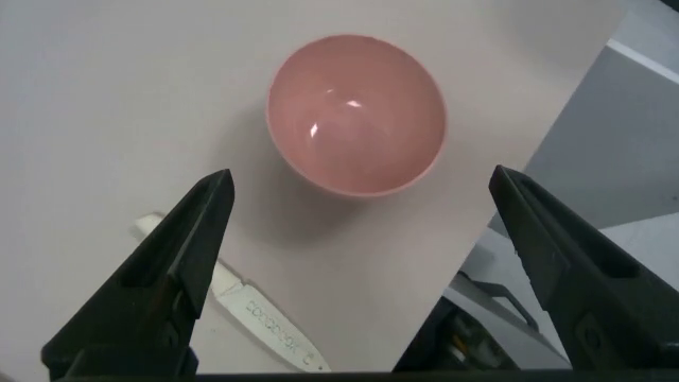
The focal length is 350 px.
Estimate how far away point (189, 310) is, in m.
0.087
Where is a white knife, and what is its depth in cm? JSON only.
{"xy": [260, 313], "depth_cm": 25.6}
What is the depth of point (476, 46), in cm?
36.6
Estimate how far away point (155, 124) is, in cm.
28.3
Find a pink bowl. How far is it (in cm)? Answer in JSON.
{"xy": [355, 115], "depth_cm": 31.7}
